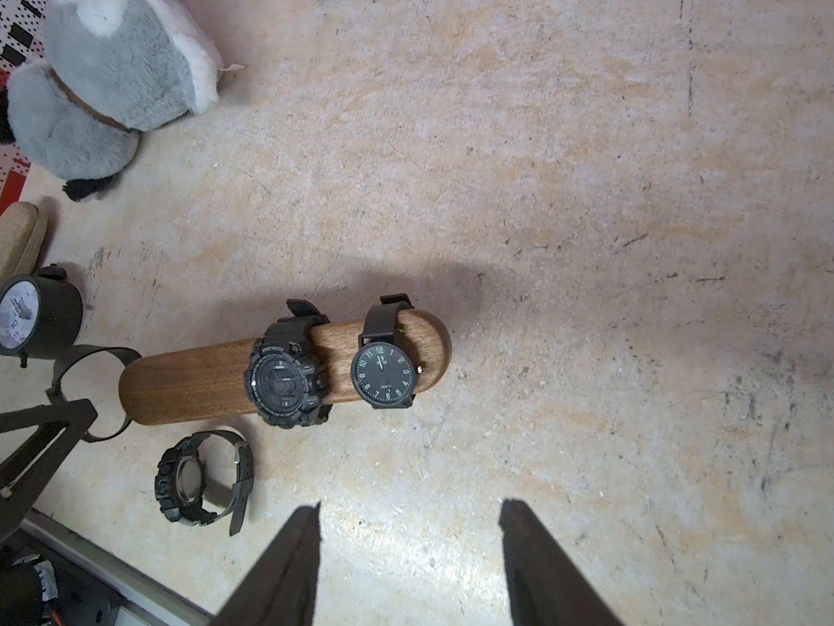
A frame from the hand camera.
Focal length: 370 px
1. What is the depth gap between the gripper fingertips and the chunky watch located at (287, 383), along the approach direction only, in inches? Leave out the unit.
5.0
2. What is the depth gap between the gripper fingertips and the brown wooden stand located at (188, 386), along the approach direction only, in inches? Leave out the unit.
6.2
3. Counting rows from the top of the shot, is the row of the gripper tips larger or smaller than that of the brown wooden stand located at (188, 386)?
larger
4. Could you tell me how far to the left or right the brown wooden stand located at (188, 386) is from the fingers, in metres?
left 0.160
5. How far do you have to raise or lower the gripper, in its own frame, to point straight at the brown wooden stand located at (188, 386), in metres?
down 0.069
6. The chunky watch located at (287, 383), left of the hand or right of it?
left
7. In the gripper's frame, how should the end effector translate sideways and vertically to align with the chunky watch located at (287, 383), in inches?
left 3.0, down 1.8
